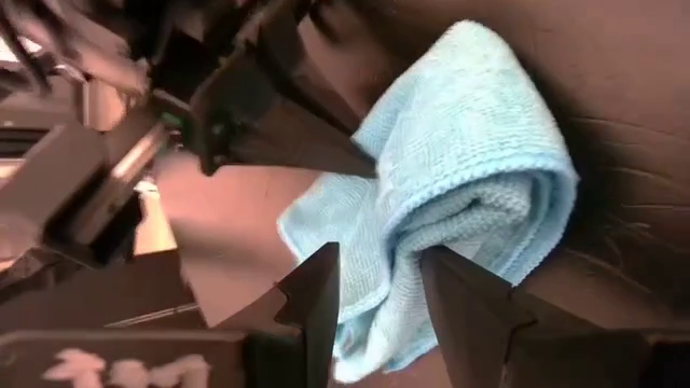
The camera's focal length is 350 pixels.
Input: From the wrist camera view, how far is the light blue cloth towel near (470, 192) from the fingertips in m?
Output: 0.03 m.
